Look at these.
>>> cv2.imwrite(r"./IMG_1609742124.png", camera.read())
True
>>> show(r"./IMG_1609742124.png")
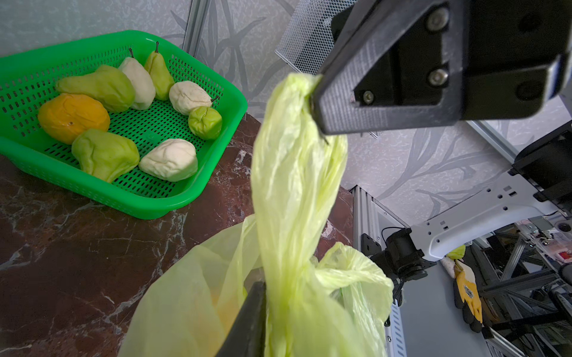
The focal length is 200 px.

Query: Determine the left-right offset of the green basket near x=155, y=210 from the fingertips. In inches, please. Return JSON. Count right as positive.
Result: {"right_in": -6.0}
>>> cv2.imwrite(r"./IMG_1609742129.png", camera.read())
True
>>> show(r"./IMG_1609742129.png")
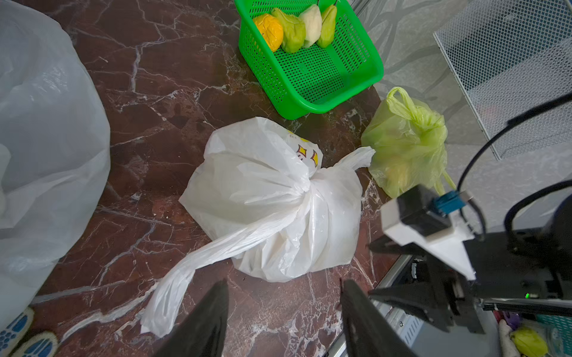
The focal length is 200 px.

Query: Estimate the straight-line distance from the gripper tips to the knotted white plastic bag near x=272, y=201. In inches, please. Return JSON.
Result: {"value_in": 5.0}
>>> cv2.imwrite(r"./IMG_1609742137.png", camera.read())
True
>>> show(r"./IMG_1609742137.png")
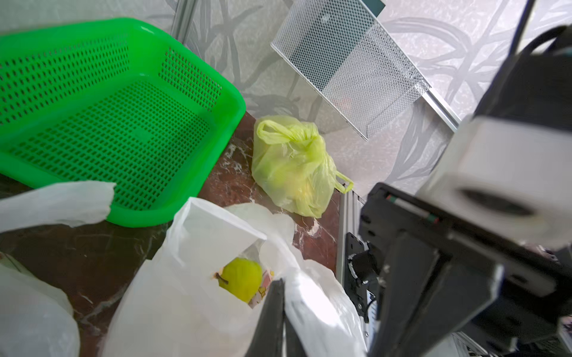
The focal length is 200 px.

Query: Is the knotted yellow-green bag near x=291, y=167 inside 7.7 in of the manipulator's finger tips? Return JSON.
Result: {"value": false}
